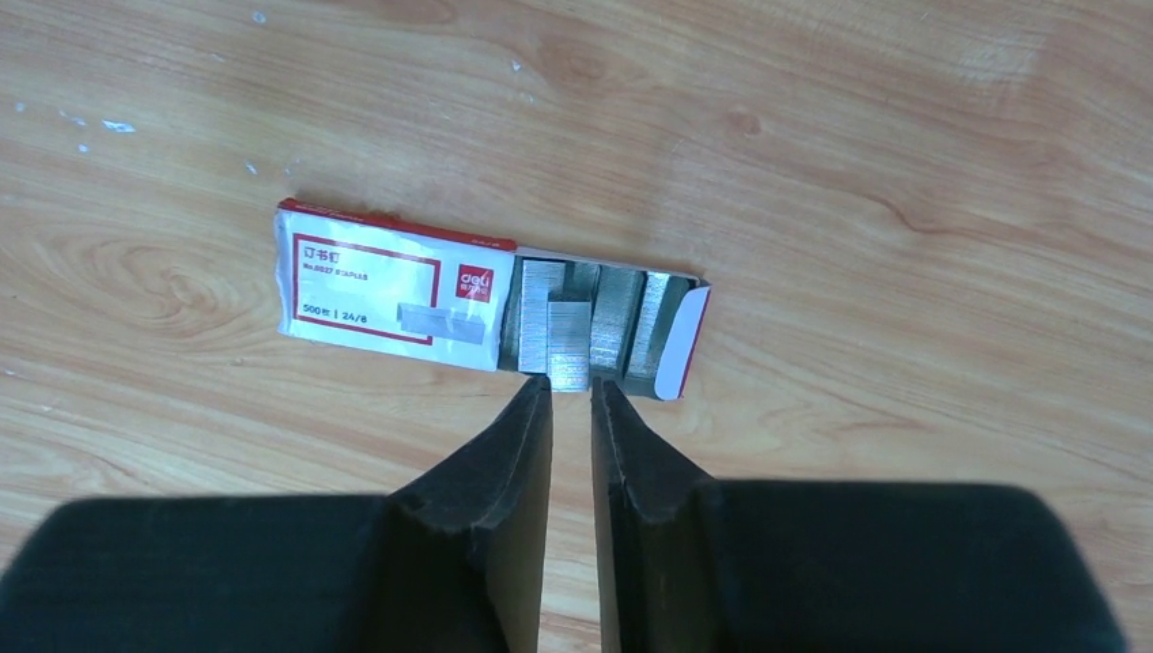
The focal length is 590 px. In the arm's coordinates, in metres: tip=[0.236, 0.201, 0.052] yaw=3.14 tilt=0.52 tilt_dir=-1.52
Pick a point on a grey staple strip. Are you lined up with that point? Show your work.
Grey staple strip: pixel (570, 313)
Spot straight below the gripper: (554, 352)
Error right in the picture ≈ 0.005 m
Error up in the picture ≈ 0.012 m
Picture right, in the arm's axes = (cos(yaw), sin(yaw)) = (cos(3.14), sin(3.14)) = (-1.000, 0.002)
Picture up, in the arm's axes = (-sin(yaw), cos(yaw)) = (-0.002, -1.000)
Move = error right · picture right + error up · picture up = 0.005 · (-1.000, 0.002) + 0.012 · (-0.002, -1.000) = (-0.005, -0.012) m
New position = tip + move = (0.236, 0.201) + (-0.005, -0.012) = (0.231, 0.189) m
Distance to move = √((-0.005)² + (-0.012)²) = 0.013 m
Lined up (within 0.02 m)? 0.013 < 0.02, so yes
